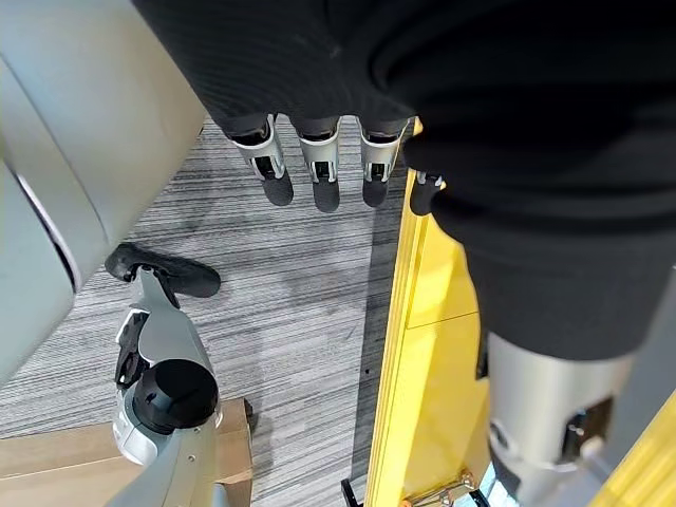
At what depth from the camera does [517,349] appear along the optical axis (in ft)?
0.208

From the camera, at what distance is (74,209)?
144mm

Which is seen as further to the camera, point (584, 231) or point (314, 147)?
point (314, 147)

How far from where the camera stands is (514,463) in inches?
3.02

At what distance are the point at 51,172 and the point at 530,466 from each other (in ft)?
0.629

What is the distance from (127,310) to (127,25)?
1.745 feet

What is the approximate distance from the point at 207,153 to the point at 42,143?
0.430 meters

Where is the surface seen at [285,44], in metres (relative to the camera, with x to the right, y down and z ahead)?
(-0.011, -0.043, 0.063)

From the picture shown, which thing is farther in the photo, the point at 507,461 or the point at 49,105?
the point at 49,105

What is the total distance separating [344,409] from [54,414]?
2.136 feet

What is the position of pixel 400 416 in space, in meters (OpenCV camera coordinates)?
(0.123, 0.318, 0.727)

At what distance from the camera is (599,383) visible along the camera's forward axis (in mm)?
60

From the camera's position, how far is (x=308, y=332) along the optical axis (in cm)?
77.8

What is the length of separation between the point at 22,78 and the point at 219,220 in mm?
464

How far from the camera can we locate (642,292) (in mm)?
50

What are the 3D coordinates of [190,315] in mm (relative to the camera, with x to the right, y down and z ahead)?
(-296, 83, 636)

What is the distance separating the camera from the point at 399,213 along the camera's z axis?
2.452 feet

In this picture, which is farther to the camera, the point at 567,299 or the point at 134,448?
the point at 134,448

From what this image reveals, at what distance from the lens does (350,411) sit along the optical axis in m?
0.971

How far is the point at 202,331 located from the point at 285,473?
1.850 ft

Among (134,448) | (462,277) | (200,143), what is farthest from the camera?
(462,277)

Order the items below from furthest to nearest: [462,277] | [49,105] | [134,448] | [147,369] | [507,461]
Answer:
[462,277], [147,369], [134,448], [49,105], [507,461]

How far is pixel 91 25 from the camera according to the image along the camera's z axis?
152 millimetres
